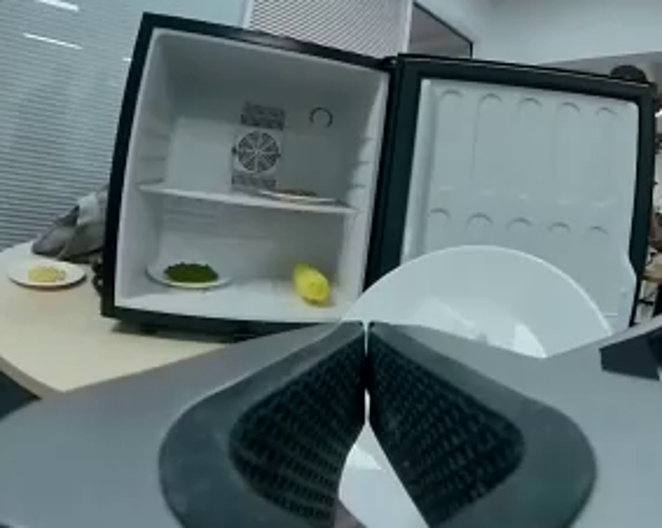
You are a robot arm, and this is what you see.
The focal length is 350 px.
- What's the depth of the surface at column 380, row 157 in this frame, in inches? Tell me briefly.
- Approximately 20.4 in.
- Please compute the straight-line distance between the surface at column 331, row 276 and the surface at column 373, row 113. I need it in inches. Answer in a sentence.
- The distance is about 12.8 in.
- Distance of the surface at column 331, row 276 from the lens, in inches? Answer in a sentence.
- The camera is 27.7 in from the surface at column 331, row 276.
